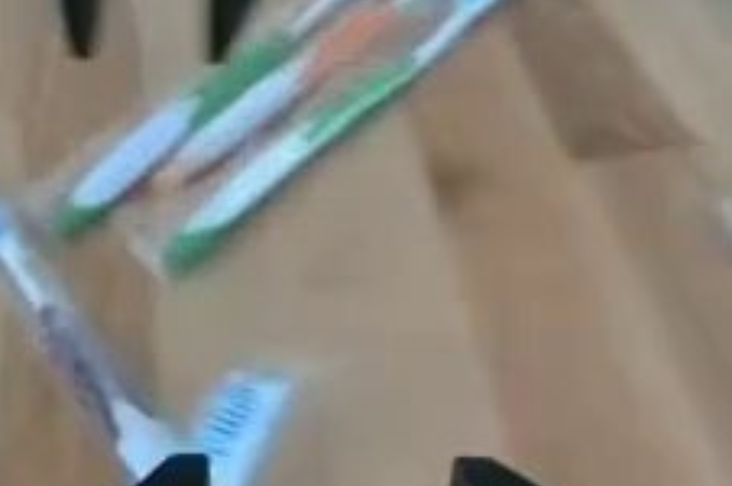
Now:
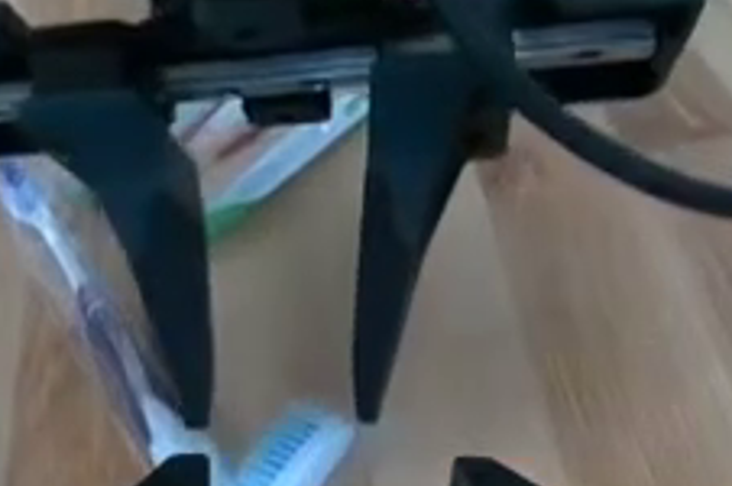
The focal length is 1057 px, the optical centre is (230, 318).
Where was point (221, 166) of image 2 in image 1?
[189, 193]
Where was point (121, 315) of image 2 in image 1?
[93, 335]
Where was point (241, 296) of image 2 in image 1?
[208, 318]
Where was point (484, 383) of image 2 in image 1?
[440, 391]
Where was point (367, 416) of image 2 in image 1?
moved
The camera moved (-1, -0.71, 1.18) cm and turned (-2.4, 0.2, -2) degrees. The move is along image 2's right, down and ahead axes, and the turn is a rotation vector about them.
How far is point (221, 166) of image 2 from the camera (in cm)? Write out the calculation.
In image 1: (189, 193)
Lens distortion: small
Without the rotation = (189, 193) rotated by (2.4, -0.2, 2) degrees = (190, 146)
Shift in x = 190 - 221 = -31 px
Pixels from centre = 190 - 230 = -40 px
Depth = (focal length * move right - pixels from centre * move ahead) / shift = (1057 * (-1) - (-40) * 1.18) / (-31) = (-1057 - (-47.2)) / (-31) = -1009.8 / (-31) = 32.6 cm
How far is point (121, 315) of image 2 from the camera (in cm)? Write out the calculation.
In image 1: (93, 335)
Lens distortion: small
Without the rotation = (93, 335) rotated by (2.4, -0.2, 2) degrees = (89, 286)
Shift in x = 89 - 121 = -32 px
Pixels from centre = 89 - 230 = -141 px
Depth = (focal length * move right - pixels from centre * move ahead) / shift = (1057 * (-1) - (-141) * 1.18) / (-32) = (-1057 - (-166.38)) / (-32) = -890.62 / (-32) = 27.8 cm
